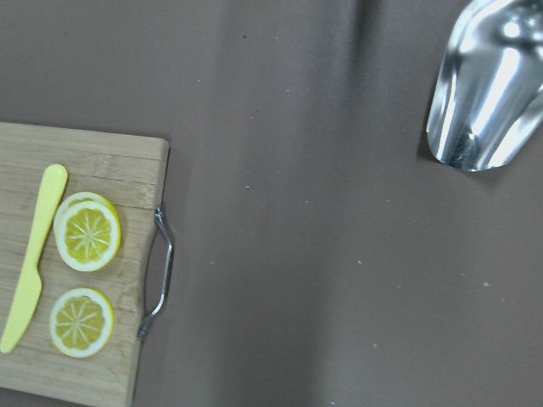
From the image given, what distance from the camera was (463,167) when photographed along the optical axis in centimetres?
32.8

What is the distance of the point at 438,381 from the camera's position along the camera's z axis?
0.320m

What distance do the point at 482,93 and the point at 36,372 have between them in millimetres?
447

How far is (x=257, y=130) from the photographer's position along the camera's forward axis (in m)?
0.361

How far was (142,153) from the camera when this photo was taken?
35.4cm

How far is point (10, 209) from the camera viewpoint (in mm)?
363

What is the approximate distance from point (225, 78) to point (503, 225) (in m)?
0.276

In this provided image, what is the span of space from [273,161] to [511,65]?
0.209 metres

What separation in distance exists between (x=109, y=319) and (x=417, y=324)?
0.262 metres

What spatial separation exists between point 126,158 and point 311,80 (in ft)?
0.598

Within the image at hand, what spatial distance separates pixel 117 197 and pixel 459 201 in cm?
29.8

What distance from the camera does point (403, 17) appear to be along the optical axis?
0.354 meters

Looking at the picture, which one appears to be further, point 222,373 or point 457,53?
point 222,373

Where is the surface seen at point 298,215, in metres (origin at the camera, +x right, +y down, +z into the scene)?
(0.023, 0.012, 0.348)

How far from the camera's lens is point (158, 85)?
0.377 meters

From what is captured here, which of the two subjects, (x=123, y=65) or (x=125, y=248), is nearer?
(x=125, y=248)

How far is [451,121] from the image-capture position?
32.2cm

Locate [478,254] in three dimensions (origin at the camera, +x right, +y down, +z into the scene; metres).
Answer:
(0.171, 0.044, 0.327)

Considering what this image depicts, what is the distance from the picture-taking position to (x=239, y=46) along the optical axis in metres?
0.371

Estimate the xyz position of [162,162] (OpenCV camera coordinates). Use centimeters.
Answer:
(-10.0, -3.6, 35.6)

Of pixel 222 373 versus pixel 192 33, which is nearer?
pixel 222 373
